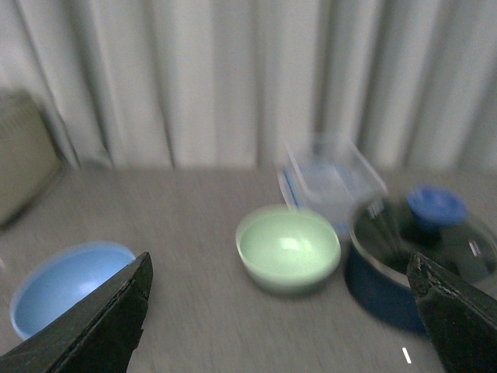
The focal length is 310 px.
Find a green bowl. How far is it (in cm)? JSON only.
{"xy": [289, 248], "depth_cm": 44.8}
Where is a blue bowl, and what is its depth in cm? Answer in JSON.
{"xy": [73, 273], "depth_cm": 40.7}
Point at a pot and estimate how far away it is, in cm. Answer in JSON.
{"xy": [429, 221], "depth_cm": 34.4}
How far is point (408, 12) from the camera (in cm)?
56.1
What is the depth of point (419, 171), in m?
0.653
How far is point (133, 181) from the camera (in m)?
0.603
